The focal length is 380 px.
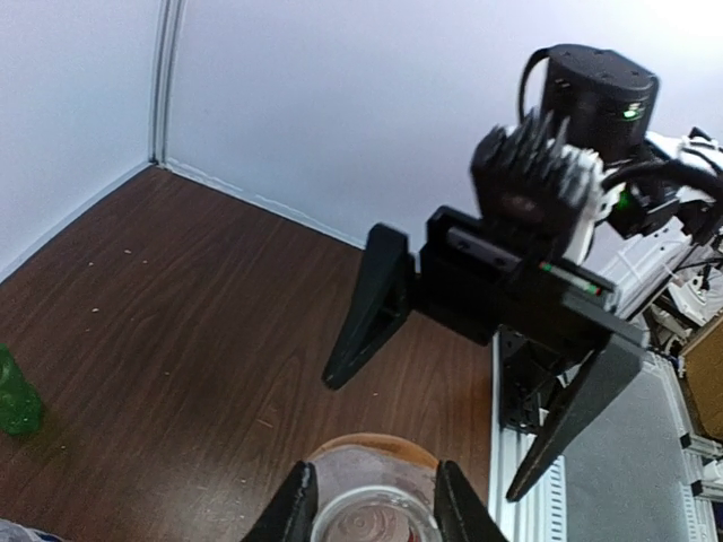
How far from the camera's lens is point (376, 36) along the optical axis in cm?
49.0

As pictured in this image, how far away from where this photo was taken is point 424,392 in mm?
486

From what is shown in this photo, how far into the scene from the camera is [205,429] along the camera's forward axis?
35.4cm

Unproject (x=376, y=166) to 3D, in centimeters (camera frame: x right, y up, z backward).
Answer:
(0.9, 19.5, -62.1)

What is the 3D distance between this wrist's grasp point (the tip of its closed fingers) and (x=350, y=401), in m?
0.361

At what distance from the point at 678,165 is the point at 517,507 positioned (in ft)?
1.493

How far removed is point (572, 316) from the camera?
14.9cm

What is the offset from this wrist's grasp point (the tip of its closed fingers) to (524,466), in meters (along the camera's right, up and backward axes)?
(0.061, -0.022, -0.041)

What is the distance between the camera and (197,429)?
350 mm

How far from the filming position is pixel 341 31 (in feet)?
1.619

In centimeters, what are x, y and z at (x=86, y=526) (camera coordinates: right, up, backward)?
(-26.5, -22.7, -23.4)

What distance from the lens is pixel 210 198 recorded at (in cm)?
61.7

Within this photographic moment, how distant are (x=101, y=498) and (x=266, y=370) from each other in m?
0.240

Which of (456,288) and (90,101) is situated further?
(90,101)

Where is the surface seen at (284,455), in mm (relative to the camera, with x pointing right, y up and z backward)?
(-92, -182, -366)

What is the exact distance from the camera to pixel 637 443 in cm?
53.3

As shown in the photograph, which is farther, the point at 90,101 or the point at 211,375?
the point at 90,101

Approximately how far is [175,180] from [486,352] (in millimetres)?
621

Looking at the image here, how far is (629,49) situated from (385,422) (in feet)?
2.058

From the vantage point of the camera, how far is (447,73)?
1.650ft

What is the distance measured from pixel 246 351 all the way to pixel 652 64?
704 millimetres

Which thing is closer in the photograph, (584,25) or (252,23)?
(584,25)

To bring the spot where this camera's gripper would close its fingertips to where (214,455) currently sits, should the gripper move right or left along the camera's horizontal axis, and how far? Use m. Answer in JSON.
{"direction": "left", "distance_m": 0.161}

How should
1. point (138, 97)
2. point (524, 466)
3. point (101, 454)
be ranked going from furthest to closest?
point (138, 97) > point (101, 454) > point (524, 466)

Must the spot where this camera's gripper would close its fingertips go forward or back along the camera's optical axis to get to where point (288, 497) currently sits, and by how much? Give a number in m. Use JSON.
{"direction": "back", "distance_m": 0.020}

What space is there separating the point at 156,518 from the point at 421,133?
24.20 inches

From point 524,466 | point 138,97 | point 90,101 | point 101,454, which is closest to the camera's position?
point 524,466
